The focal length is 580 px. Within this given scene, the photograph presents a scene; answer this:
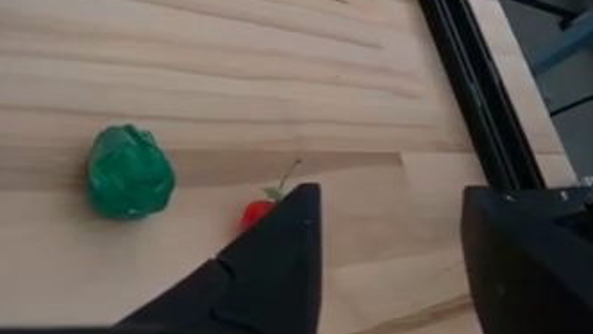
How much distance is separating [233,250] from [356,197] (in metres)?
0.39

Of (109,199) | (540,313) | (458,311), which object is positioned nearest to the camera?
(540,313)

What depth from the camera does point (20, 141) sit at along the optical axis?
1.099 ft

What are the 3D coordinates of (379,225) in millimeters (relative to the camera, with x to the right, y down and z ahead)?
(68, 47, 470)

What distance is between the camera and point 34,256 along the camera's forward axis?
0.32 metres

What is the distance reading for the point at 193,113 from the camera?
408 millimetres

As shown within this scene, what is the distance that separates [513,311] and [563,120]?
284.8 cm

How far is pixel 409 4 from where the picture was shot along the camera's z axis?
0.63 m

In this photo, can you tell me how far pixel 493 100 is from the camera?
629 millimetres

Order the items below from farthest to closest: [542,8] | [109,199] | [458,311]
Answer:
[542,8], [458,311], [109,199]

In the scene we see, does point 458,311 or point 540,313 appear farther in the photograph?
point 458,311

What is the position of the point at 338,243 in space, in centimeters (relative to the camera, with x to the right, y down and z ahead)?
(3.2, 5.6, 43.7)

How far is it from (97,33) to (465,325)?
1.188 ft

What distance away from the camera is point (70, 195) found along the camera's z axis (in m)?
0.34

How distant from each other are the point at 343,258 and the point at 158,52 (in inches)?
7.89

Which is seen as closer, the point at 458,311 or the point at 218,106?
the point at 218,106

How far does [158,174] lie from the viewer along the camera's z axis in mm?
331

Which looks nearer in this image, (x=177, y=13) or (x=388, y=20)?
(x=177, y=13)

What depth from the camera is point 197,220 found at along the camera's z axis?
37.8 centimetres

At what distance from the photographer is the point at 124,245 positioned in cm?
34.6

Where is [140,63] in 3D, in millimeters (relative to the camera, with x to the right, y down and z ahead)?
(-106, -71, 399)

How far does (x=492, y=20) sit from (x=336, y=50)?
0.30 metres

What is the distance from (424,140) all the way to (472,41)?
0.587ft
